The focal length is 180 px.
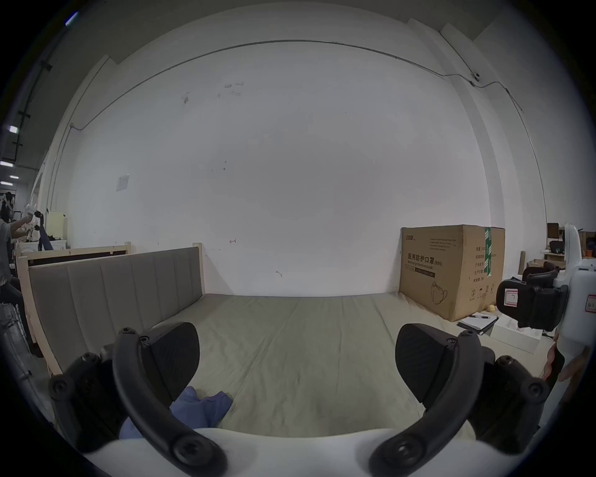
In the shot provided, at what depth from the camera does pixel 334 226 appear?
121.4 centimetres

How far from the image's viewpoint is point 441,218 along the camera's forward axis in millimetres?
1190

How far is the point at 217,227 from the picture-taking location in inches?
47.58

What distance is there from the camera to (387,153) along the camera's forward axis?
1.192m

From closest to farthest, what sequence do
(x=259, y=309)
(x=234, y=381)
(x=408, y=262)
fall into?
(x=234, y=381), (x=259, y=309), (x=408, y=262)

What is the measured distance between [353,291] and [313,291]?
0.964ft

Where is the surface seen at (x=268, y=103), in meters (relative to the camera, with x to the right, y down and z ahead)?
(-0.250, -1.148, 1.190)

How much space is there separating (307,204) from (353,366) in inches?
39.56

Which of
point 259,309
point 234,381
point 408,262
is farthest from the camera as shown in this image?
point 408,262

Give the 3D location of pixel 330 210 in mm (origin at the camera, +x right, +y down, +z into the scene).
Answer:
(227, -205, 1211)

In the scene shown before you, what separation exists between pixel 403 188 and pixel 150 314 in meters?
1.817

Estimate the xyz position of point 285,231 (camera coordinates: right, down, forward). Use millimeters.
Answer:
(-86, -54, 1214)

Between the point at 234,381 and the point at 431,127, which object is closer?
the point at 234,381

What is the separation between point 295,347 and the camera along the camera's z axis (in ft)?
1.944

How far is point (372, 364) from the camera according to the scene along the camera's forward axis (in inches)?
18.09

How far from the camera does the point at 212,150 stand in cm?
119.6

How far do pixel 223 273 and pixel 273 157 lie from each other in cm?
93.0

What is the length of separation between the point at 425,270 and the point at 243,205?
1.296 m

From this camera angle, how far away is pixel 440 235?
782 mm

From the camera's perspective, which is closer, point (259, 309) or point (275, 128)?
point (259, 309)

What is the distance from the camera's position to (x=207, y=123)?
1.189 metres

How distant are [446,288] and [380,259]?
0.559 m
